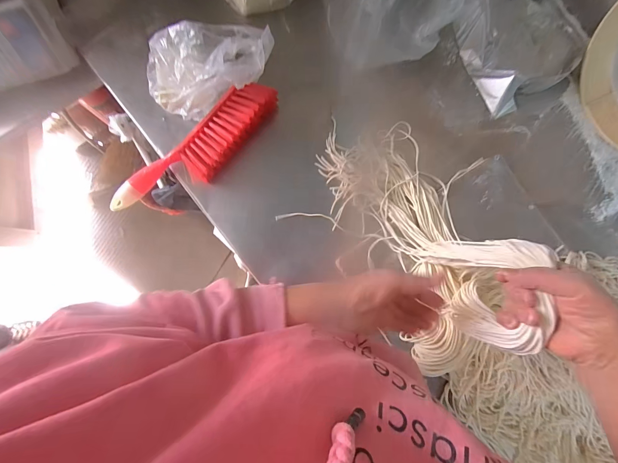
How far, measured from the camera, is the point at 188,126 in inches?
19.30

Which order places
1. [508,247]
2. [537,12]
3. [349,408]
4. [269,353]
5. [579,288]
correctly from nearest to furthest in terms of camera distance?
[349,408] < [269,353] < [579,288] < [508,247] < [537,12]

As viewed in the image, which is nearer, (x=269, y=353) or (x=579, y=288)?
(x=269, y=353)

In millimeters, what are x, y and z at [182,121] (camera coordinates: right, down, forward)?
(-211, -183, 492)

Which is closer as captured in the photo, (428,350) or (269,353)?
(269,353)

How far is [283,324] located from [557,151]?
2.009ft

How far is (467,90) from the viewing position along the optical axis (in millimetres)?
546

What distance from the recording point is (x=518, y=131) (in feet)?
1.786

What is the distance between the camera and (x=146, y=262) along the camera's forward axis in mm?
1194

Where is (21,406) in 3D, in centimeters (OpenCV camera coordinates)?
(-11.5, 7.0, 11.8)

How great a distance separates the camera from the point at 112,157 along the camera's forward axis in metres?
1.094

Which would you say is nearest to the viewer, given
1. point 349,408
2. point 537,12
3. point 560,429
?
point 349,408

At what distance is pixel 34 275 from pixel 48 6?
158.1 cm

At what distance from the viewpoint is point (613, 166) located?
0.572 m

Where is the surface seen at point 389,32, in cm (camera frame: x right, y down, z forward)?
(12.7, -31.3, 46.4)

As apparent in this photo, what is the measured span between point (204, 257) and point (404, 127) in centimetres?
95.9

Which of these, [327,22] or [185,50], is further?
[327,22]

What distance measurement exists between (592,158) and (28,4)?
0.991m

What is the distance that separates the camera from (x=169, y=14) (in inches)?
20.93

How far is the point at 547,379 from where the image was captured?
448 millimetres

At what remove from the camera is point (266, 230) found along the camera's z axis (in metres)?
0.493

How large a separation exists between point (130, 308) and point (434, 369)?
422 mm

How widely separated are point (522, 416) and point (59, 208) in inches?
75.96
